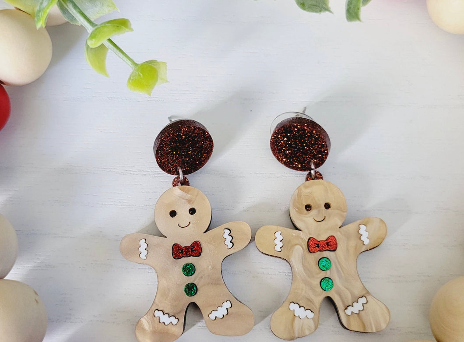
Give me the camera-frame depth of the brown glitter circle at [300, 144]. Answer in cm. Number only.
14.5

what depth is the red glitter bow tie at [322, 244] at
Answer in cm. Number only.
14.2

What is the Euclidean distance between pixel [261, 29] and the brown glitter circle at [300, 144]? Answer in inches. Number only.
1.3

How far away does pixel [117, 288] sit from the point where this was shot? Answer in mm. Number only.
143

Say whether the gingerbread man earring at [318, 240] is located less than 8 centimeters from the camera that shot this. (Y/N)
N.

